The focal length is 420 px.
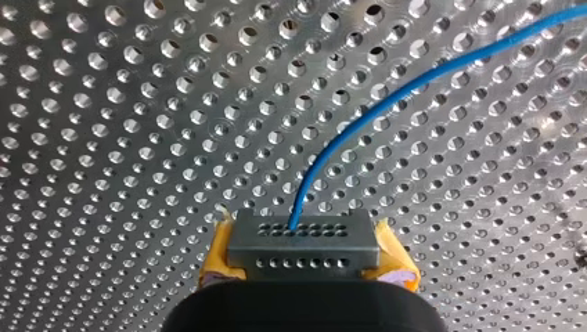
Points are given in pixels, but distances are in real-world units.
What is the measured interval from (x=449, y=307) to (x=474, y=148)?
0.541ft

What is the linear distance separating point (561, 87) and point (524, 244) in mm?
123

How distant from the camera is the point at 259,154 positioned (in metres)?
0.251

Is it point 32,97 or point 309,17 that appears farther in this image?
point 32,97

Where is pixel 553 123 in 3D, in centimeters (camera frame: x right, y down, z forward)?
(13.9, -2.9, 22.6)

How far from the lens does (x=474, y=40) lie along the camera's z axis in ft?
0.652

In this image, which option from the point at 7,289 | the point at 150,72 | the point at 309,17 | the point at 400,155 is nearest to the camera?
the point at 309,17

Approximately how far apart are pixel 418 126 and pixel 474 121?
0.095ft

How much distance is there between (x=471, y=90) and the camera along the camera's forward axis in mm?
215

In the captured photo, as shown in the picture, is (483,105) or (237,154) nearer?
(483,105)

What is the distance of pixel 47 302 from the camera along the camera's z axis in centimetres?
37.1

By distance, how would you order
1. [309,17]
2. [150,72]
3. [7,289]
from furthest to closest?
[7,289]
[150,72]
[309,17]

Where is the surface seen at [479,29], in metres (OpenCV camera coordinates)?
(0.086, -0.069, 0.195)

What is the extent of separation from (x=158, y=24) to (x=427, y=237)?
8.43 inches

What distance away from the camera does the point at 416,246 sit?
0.297 m

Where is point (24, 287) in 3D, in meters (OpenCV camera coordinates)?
(-0.231, 0.093, 0.356)

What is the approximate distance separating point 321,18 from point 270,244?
125mm

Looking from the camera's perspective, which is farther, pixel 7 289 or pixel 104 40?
pixel 7 289

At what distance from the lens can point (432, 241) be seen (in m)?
0.293

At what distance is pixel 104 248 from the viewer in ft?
1.034

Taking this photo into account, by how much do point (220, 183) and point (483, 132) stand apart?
158 millimetres

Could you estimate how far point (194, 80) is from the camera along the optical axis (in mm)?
219

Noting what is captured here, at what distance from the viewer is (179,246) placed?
0.310 meters
